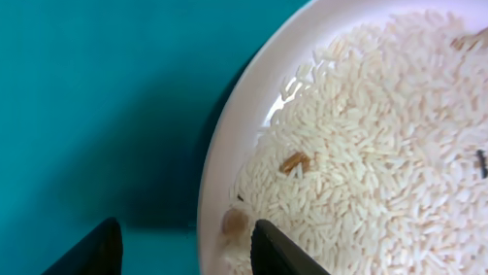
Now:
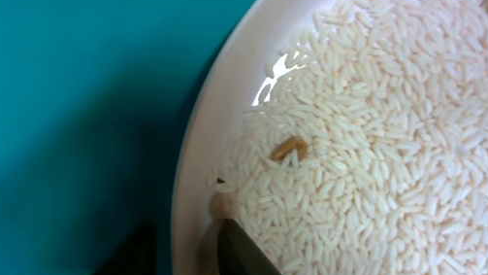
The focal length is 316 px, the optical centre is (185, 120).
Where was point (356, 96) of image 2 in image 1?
[350, 119]
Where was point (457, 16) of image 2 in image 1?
[432, 53]
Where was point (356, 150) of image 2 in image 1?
[351, 163]
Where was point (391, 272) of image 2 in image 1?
[381, 266]
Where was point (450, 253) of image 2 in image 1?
[431, 249]
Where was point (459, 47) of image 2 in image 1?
[435, 78]
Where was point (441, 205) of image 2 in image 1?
[423, 210]
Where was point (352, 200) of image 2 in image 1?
[348, 205]
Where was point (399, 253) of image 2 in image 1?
[388, 249]
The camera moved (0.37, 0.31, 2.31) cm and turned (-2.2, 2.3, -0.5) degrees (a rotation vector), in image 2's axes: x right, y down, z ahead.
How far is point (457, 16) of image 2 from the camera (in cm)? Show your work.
Same point in image 1: (432, 53)
Lens distortion: small
With the camera's turn undone = (432, 53) rotated by (2.2, -2.3, 0.5) degrees = (415, 44)
Parallax in x = 415 − 457 = -42 px
Pixels from centre = 415 − 185 = 230 px
Depth = (focal length × move right − pixels from centre × move ahead) ÷ parallax = (316 × 0.37 − 230 × 2.31) ÷ (-42) = (116.92 − 531.3) ÷ (-42) = -414.38 ÷ (-42) = 9.9 cm
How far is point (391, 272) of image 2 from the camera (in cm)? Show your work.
Same point in image 1: (381, 266)
Lens distortion: small
With the camera's turn undone = (381, 266) rotated by (2.2, -2.3, 0.5) degrees = (360, 250)
Parallax in x = 360 − 391 = -31 px
Pixels from centre = 360 − 185 = 175 px
Depth = (focal length × move right − pixels from centre × move ahead) ÷ parallax = (316 × 0.37 − 175 × 2.31) ÷ (-31) = (116.92 − 404.25) ÷ (-31) = -287.33 ÷ (-31) = 9.3 cm
